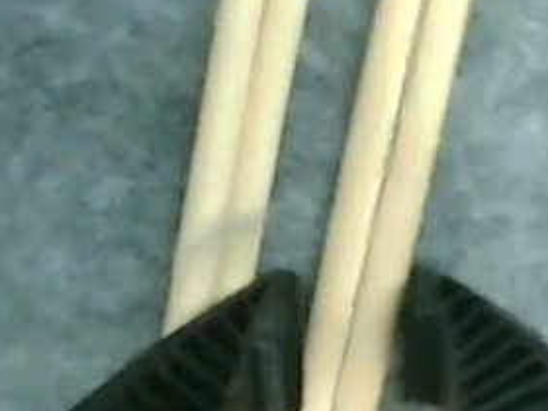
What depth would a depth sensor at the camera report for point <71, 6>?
11.3 centimeters
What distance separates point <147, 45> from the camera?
11.4 centimeters
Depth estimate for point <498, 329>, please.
10.5 centimeters
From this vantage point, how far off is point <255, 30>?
11.2 centimeters
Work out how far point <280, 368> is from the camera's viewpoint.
10.9 centimeters
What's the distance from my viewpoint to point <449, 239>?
11.9 centimeters
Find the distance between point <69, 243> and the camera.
11.7 centimeters
